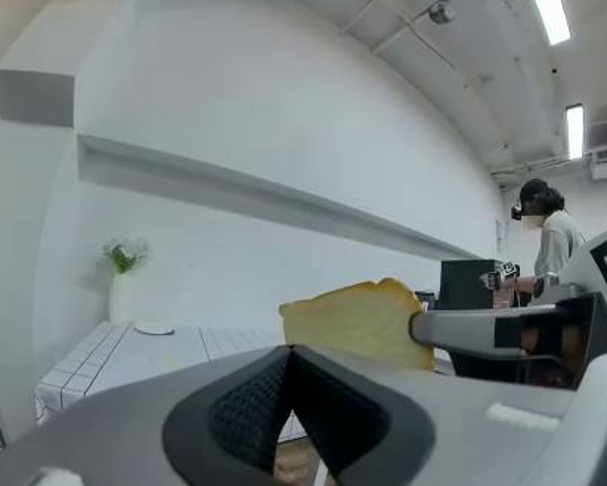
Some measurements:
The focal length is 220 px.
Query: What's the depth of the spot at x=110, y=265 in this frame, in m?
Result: Approx. 0.744m
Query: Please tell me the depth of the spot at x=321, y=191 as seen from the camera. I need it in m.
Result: Approx. 1.132m
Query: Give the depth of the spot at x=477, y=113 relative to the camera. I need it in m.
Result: Approx. 2.101m
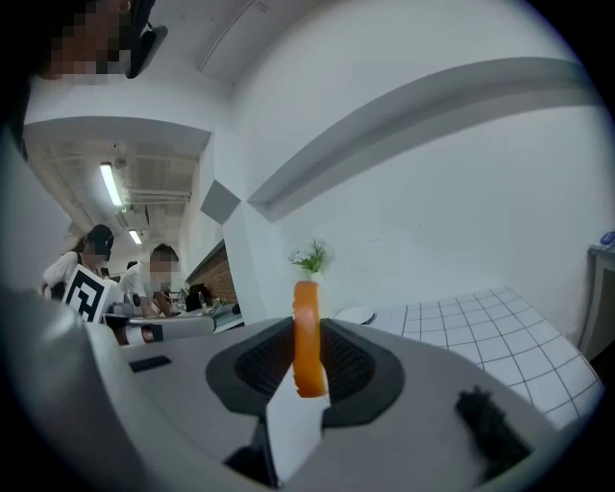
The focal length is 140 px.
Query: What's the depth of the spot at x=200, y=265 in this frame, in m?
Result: Approx. 2.126m
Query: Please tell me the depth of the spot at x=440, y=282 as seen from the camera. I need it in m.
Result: Approx. 0.400m
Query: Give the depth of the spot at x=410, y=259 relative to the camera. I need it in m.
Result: Approx. 0.466m
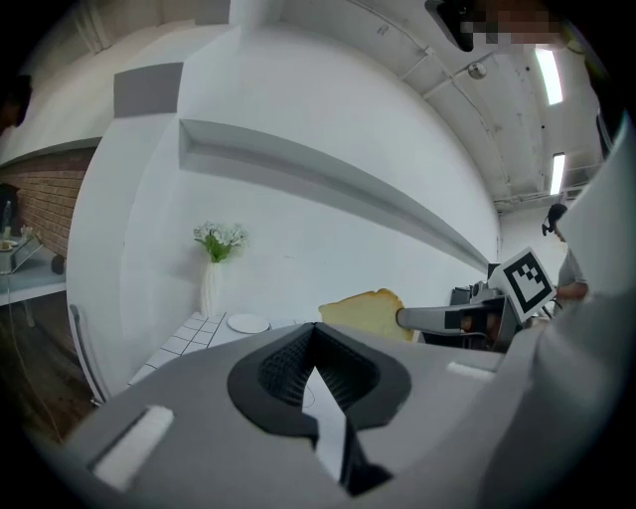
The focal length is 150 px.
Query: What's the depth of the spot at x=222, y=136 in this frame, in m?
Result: Approx. 0.464m
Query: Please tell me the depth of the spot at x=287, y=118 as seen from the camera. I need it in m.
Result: Approx. 0.481m
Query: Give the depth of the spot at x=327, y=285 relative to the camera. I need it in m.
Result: Approx. 0.713m
